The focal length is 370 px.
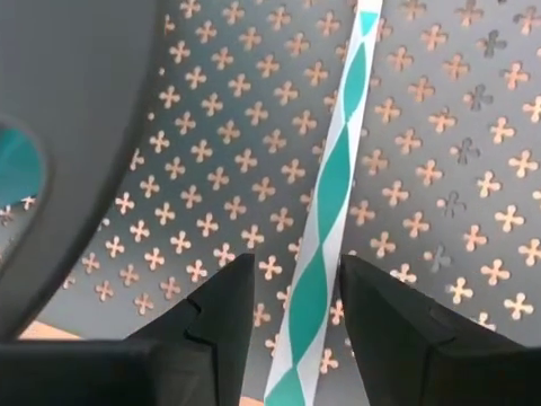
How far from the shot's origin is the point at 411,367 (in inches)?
2.61

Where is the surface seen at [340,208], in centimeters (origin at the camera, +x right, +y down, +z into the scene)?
(2.3, 0.2, 11.8)

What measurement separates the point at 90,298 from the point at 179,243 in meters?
0.040

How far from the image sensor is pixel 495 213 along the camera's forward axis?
4.28 inches

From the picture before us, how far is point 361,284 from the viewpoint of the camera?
89 mm

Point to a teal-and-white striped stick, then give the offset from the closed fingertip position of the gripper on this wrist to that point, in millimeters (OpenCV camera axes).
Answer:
[331,188], offset (9, -24, 10)

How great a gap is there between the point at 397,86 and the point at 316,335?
0.083 metres

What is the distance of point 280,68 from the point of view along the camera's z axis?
126 millimetres

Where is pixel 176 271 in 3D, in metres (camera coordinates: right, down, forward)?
(-0.033, 0.024, 0.129)

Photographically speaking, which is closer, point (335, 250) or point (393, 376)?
point (393, 376)

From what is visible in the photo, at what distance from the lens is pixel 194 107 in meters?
0.133

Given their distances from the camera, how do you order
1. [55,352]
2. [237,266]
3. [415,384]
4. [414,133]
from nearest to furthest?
[55,352] < [415,384] < [237,266] < [414,133]

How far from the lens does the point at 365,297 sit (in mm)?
86

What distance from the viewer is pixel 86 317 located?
0.135 metres

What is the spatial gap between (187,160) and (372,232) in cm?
6.8

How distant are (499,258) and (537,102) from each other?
4.7 centimetres

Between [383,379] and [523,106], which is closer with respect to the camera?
[383,379]

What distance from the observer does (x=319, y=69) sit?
0.404ft
